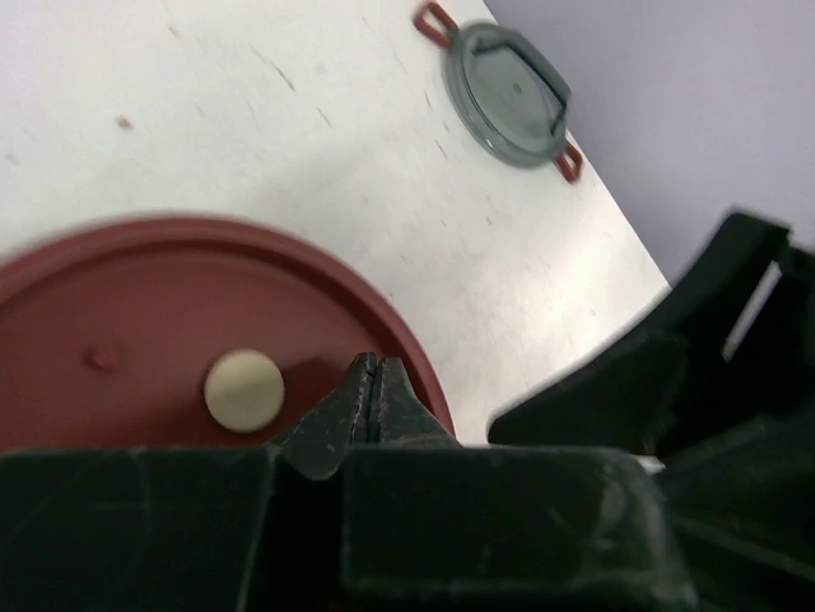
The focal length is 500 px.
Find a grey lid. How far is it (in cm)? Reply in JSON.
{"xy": [507, 92], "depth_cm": 44.5}
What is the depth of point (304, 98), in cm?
33.6
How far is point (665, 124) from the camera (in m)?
0.517
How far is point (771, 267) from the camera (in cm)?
17.1
